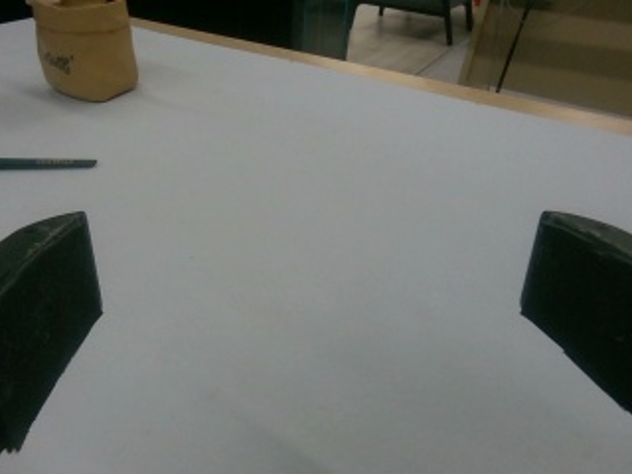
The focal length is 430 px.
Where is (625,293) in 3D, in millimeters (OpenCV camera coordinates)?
(49, 9, 72)

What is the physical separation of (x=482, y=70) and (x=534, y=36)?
16.7 centimetres

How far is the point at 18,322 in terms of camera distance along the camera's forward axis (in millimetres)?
61

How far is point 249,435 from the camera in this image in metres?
0.151

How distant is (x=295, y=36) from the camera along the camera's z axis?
60.97 inches

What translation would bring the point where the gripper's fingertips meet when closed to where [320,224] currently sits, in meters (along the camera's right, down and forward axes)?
(0.003, -0.014, 0.138)

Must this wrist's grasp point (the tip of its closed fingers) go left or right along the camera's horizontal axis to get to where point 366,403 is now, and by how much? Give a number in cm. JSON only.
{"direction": "right", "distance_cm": 1.9}

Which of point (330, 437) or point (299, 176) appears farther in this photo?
point (299, 176)

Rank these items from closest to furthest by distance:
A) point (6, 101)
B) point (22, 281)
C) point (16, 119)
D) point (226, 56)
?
1. point (22, 281)
2. point (16, 119)
3. point (6, 101)
4. point (226, 56)

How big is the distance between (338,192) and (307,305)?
0.326ft

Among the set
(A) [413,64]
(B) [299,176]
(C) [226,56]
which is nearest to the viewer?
(B) [299,176]

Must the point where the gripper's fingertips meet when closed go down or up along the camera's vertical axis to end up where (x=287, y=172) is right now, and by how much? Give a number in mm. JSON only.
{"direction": "up", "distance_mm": 50}

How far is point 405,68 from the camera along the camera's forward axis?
2671 millimetres

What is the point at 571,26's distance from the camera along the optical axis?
1298 millimetres

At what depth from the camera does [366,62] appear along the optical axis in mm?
2738

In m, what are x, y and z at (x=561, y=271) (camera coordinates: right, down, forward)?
(0.046, 0.006, 0.084)

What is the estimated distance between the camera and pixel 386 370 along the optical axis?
176mm

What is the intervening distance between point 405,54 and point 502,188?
113.70 inches

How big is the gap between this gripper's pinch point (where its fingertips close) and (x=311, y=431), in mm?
75

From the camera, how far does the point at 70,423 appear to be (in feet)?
0.483

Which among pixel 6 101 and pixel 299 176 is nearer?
pixel 299 176

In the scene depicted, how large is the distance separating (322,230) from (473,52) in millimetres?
1449

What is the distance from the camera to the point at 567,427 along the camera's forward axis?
16.3cm

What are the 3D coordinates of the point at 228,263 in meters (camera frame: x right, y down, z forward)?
(-0.045, 0.014, 0.218)

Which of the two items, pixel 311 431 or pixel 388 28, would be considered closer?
pixel 311 431

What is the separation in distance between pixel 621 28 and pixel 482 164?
1.292 metres

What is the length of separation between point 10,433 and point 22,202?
23.4 cm
